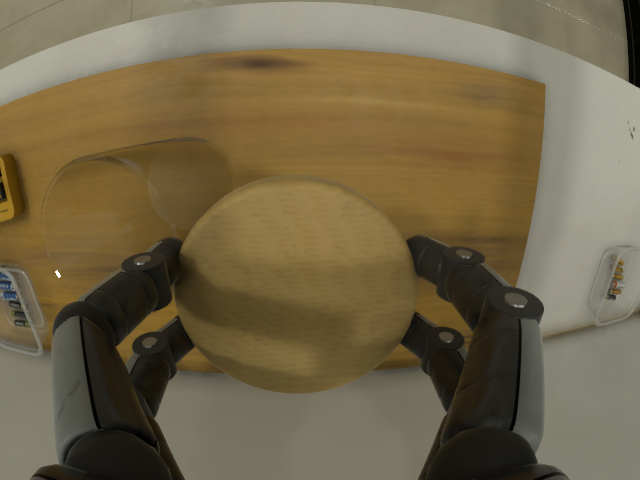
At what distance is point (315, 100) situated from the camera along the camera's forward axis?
0.284m

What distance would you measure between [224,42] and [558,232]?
1.596 feet

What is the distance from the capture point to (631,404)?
0.258m

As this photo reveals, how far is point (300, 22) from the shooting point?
0.887 feet

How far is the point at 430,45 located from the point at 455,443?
13.92 inches

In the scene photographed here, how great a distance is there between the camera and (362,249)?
0.379ft

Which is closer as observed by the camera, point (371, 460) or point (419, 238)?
point (419, 238)

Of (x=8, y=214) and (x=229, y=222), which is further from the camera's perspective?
(x=8, y=214)

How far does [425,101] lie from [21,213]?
0.505m

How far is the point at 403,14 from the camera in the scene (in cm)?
27.1

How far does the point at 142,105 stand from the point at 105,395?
0.314 metres

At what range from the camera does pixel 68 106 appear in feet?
0.852

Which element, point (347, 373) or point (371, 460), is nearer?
point (347, 373)

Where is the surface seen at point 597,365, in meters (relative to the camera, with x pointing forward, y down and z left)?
(0.350, 0.201, -0.444)

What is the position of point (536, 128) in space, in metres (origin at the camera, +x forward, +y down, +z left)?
(0.301, -0.130, -0.253)

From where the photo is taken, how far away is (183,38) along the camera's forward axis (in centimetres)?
26.6

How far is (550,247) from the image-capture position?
37.8cm

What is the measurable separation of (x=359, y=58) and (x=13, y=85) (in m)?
0.447

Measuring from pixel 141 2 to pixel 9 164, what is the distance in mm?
578

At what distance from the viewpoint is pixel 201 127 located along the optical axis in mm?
285

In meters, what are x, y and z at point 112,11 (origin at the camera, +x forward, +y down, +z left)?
(0.550, -0.583, 0.530)

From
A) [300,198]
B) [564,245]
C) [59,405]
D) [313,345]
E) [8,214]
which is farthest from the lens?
[564,245]

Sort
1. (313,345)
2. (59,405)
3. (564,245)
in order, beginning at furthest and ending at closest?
(564,245) > (313,345) > (59,405)
